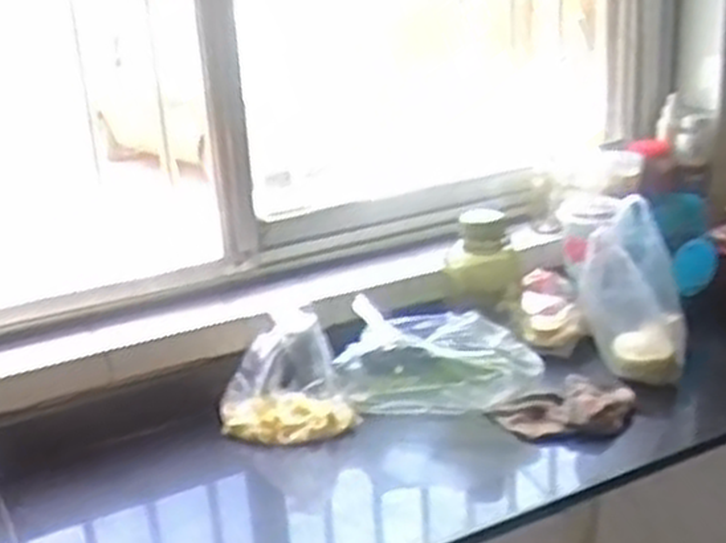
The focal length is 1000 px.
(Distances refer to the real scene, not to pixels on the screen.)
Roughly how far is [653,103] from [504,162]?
1.285ft

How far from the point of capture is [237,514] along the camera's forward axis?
5.916 feet

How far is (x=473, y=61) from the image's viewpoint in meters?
2.139

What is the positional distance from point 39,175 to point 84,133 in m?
0.102

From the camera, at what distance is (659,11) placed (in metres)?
1.764

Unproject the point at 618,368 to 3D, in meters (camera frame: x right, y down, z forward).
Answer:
(0.361, 0.138, 1.410)

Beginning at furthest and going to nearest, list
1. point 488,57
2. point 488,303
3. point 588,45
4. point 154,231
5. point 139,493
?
point 488,57, point 588,45, point 154,231, point 488,303, point 139,493

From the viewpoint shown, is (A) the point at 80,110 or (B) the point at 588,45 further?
(B) the point at 588,45

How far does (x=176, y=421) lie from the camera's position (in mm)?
1334

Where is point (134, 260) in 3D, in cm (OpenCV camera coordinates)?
(-37.4, -1.8, 162.9)

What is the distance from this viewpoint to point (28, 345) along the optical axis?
135.4cm

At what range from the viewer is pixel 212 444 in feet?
4.351

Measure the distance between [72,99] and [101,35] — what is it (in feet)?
0.366

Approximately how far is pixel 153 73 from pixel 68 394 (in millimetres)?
518

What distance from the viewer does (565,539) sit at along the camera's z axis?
121.9 centimetres

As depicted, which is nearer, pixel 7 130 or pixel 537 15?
pixel 7 130

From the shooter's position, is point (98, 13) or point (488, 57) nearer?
point (98, 13)

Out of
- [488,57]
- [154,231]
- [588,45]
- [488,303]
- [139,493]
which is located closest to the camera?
[139,493]

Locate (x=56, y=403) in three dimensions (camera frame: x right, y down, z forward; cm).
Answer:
(-40.8, 17.5, 131.6)

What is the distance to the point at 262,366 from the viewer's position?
4.330 ft

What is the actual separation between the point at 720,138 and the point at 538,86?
43.1 cm

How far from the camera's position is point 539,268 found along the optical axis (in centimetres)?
160.3

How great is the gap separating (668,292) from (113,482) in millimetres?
838
